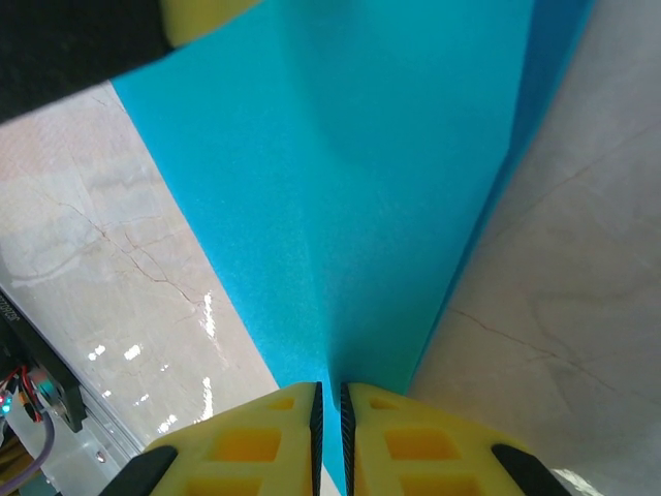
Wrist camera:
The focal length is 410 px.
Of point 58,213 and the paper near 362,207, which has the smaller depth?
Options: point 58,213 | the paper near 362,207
the paper near 362,207
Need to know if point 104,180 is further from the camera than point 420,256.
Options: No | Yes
Yes
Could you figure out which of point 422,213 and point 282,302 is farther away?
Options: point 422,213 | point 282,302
point 282,302
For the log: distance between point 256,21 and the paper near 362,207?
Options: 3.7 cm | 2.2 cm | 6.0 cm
3.7 cm
